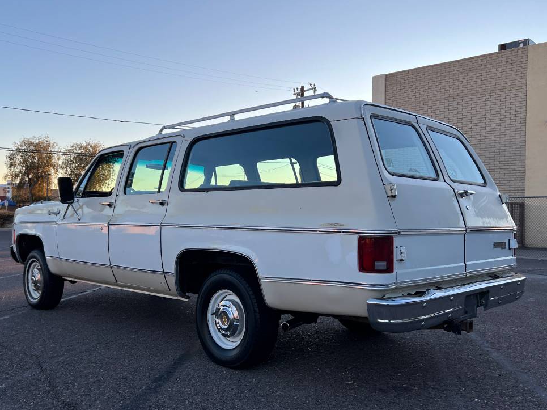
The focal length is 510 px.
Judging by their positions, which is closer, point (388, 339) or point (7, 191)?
point (388, 339)

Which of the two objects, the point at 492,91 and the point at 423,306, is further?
the point at 492,91

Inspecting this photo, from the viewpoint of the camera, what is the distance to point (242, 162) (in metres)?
4.55

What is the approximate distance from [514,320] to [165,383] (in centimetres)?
459

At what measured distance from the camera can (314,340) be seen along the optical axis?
5.29 meters

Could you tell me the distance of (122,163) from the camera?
570 cm

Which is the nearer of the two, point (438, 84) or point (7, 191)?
point (438, 84)

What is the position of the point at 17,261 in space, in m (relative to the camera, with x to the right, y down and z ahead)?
(-3.71, 0.81, 7.26)

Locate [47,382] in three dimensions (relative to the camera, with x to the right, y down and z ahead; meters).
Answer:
(-1.80, 1.41, 3.97)

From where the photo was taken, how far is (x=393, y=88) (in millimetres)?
21308

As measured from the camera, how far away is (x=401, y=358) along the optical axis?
4.67 m

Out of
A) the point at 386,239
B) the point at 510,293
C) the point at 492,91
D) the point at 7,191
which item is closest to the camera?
the point at 386,239

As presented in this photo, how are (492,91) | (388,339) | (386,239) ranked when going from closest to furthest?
1. (386,239)
2. (388,339)
3. (492,91)

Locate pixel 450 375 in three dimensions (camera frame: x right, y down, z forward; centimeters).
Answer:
(147, 142, 423)

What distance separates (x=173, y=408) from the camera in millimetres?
3480

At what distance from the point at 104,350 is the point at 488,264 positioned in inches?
144

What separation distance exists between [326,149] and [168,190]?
1828mm

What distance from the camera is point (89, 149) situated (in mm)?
55077

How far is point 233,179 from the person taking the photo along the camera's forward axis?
455 centimetres

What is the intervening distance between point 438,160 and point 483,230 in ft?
2.37

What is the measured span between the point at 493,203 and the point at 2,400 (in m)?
4.42

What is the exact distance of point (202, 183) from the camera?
4.77m

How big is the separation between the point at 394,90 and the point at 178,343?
18.3 m
